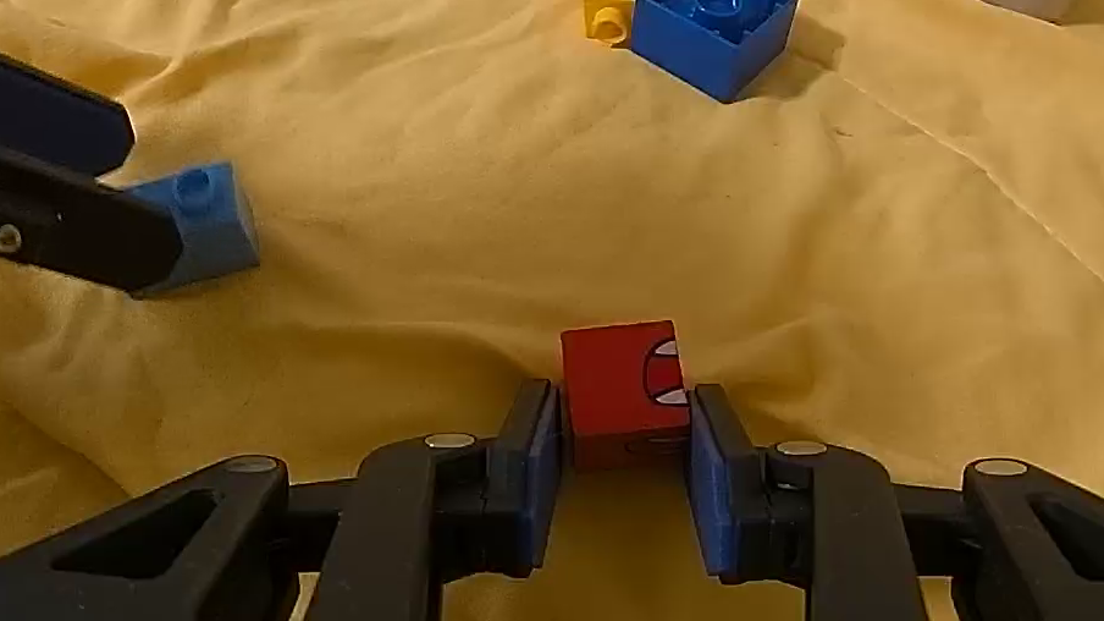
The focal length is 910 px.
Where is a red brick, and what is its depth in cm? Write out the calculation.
Position in the image: (623, 394)
Edges: (611, 325), (633, 461)
Apparent span = sqrt((633 - 611)^2 + (461 - 325)^2) = 138 px
True span ≈ 2.1 cm
Distance from the camera = focal length * true span / apparent span = 910 * 2.1 / 138 = 13.8 cm
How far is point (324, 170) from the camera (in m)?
0.195
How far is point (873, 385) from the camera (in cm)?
16.5
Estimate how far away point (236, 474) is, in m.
0.087
